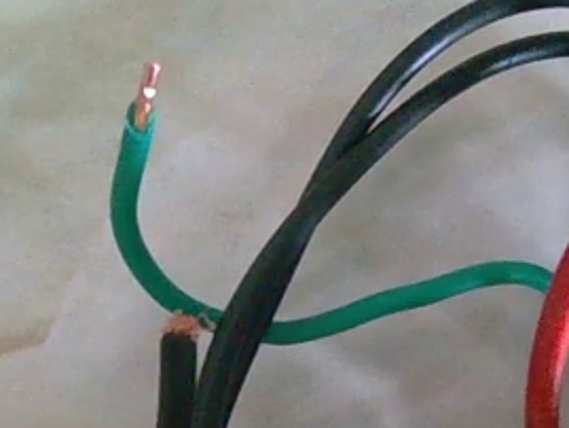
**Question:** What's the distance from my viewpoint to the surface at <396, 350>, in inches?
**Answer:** I'd estimate 4.2 in.

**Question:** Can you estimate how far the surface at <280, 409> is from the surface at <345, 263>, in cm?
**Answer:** The distance is about 2.1 cm.

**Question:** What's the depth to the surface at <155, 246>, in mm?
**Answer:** Looks like 107 mm.

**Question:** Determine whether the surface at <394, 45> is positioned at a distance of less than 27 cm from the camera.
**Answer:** Yep.

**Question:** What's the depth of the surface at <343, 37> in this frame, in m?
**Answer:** About 0.119 m.

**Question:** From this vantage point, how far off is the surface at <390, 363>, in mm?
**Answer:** 105 mm from the camera.

